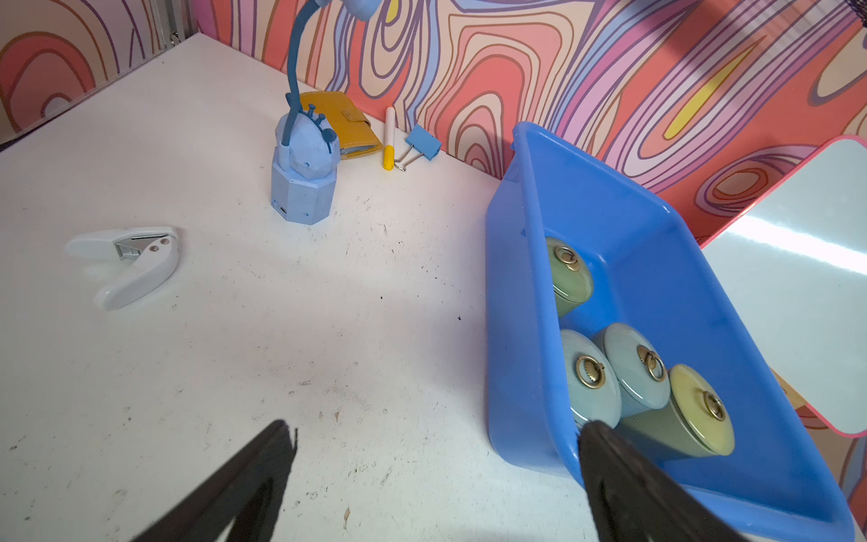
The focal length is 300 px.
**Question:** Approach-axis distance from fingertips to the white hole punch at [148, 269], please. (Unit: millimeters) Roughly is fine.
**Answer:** 133 mm.

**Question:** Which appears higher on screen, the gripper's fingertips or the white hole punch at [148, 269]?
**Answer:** The white hole punch at [148, 269].

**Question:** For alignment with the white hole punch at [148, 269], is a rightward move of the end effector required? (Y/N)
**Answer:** N.

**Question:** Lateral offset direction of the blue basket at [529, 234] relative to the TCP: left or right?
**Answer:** Right.

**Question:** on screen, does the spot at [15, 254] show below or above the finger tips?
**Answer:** Above.

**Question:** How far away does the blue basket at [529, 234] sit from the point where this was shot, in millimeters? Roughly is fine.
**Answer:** 272 mm.

